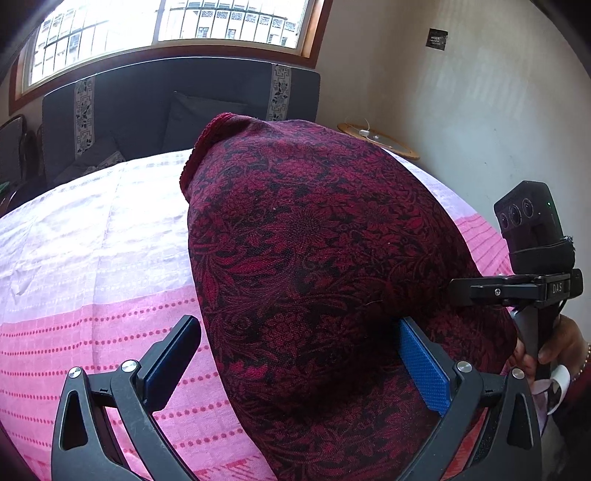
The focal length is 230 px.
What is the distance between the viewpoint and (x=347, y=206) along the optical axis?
4.79 inches

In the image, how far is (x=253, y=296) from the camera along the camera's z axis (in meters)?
0.10

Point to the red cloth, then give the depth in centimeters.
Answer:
(325,266), 10.5 centimeters

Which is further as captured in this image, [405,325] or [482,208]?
[482,208]

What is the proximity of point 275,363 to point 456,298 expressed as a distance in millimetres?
122

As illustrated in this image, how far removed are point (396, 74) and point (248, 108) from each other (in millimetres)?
1270

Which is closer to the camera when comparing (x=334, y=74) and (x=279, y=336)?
(x=279, y=336)

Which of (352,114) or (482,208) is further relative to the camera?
(352,114)

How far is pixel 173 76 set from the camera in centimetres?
68.2

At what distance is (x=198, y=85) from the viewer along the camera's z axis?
0.76 metres

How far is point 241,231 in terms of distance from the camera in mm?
114

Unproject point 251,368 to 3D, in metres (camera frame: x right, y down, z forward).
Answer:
(-0.020, 0.052, 0.089)

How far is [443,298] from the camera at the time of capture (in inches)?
4.84

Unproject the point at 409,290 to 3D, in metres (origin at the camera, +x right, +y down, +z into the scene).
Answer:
(0.061, 0.022, 0.109)

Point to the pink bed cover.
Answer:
(92, 266)

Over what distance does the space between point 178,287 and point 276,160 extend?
0.400 feet

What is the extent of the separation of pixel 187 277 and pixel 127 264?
6.3 centimetres

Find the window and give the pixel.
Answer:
(173, 29)

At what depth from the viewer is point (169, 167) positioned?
293 millimetres

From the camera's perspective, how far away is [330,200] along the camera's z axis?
0.12 m
